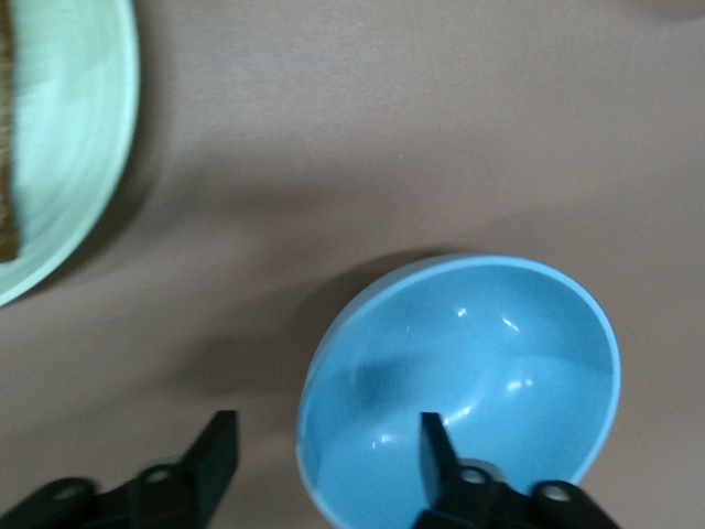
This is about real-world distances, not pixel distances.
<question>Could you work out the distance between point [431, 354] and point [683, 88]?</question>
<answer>About 0.181 meters.</answer>
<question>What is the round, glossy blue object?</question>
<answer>A bowl</answer>
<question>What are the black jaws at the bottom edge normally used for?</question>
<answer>Gripping and picking things up</answer>
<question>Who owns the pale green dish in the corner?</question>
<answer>Can't tell from the photo</answer>
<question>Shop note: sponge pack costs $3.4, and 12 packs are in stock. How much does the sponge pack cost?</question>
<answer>The sponge pack costs $3.4.</answer>
